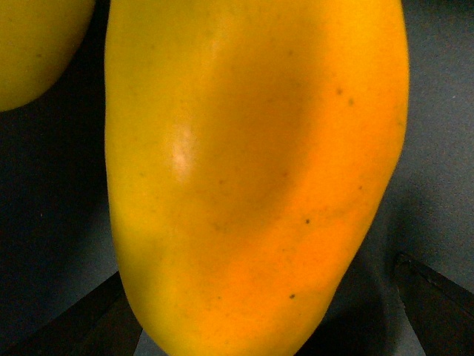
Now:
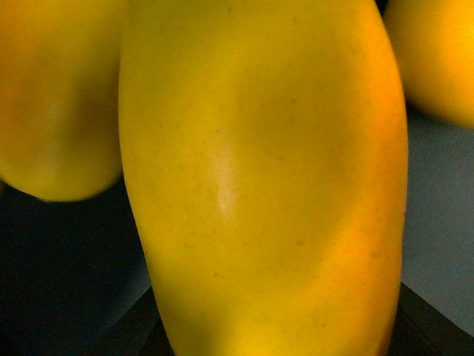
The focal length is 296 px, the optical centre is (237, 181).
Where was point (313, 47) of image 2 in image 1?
out of view
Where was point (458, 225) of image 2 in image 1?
out of view
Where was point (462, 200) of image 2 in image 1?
out of view
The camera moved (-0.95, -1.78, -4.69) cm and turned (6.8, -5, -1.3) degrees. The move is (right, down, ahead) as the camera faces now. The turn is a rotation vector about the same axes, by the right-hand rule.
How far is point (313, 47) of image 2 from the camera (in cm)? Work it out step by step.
Same point in image 1: out of view, so can't triangulate
Depth by eye: about 5.2 cm
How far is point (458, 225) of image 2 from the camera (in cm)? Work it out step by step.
Same point in image 1: out of view, so can't triangulate
Depth by eye: about 12.2 cm
